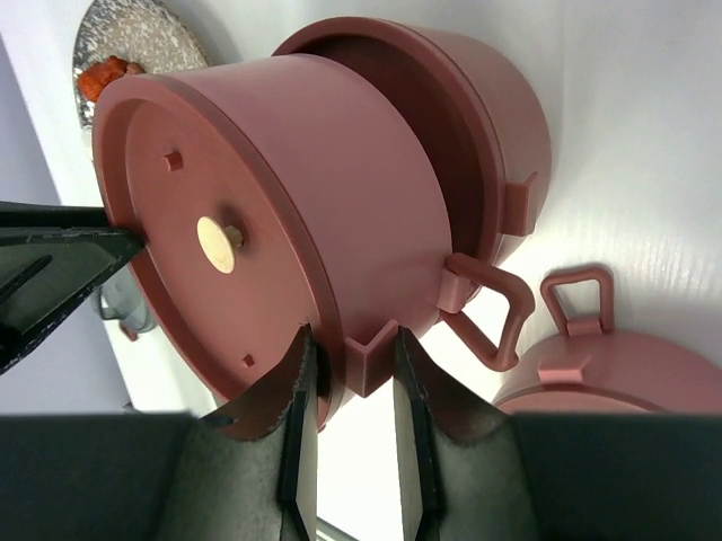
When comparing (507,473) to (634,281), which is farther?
(634,281)

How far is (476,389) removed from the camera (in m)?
0.327

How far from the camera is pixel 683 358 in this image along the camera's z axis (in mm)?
226

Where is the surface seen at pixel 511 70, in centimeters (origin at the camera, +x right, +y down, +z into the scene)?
(7.4, -10.4, 22.3)

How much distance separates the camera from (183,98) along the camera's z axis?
12.0 centimetres

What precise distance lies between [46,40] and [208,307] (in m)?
0.526

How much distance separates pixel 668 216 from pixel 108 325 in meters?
0.777

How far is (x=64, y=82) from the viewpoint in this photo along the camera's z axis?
527mm

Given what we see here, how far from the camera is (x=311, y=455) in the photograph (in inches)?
3.92

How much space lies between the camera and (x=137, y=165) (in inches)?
7.28

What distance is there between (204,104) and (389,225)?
6.2 cm

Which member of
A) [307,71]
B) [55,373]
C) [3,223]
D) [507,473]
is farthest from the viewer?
[55,373]

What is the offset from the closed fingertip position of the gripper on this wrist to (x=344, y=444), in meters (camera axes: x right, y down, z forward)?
(-0.020, 0.153, 0.300)

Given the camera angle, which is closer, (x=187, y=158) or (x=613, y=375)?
(x=187, y=158)

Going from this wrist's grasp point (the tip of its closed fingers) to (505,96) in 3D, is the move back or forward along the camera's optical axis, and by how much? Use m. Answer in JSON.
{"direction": "forward", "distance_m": 0.043}

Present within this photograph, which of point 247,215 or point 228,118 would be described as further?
point 247,215

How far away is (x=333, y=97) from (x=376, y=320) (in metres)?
0.070

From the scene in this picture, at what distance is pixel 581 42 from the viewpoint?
214mm

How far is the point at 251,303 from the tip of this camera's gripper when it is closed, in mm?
49

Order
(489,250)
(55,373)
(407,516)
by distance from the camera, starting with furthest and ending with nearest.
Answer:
(55,373)
(489,250)
(407,516)

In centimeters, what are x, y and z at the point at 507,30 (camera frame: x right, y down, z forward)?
(7.5, -12.9, 23.1)

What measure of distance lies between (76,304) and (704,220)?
29.9cm

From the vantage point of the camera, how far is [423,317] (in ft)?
0.506

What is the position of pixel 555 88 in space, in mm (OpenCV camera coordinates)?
(99, -97, 227)

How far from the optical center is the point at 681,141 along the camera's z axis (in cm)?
20.5

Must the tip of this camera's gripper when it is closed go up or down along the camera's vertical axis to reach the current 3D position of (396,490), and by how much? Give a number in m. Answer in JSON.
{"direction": "down", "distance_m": 0.190}

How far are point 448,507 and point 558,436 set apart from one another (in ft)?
0.117
